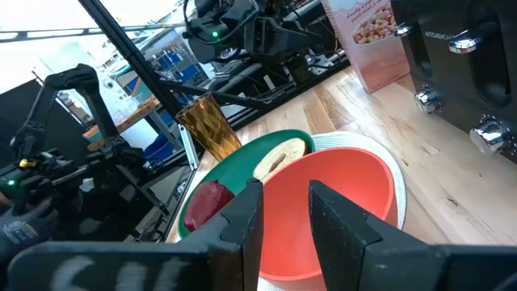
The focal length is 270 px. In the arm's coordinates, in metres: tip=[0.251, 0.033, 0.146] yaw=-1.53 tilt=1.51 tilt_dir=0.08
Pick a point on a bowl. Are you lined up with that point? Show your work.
Bowl: at (360, 179)
Spot straight below the gripper: below the image
Gap right in the image ≈ 0.033 m
Gap up in the image ≈ 0.138 m
Image right, in the arm's axes = (cos(yaw), sin(yaw)) = (cos(-1.53), sin(-1.53)) = (0.041, -0.999)
Image up, in the arm's axes = (-sin(yaw), cos(yaw)) = (0.999, 0.041)
Move = gap right × image right + gap up × image up = 0.033 × (0.041, -0.999) + 0.138 × (0.999, 0.041) = (0.139, -0.027) m
New position = tip + move = (0.251, 0.033) + (0.139, -0.027) = (0.390, 0.006) m
Distance to move = √(0.139² + (-0.027)²) = 0.142 m
Lined up (within 0.02 m)? 0.142 ≥ 0.02, so no
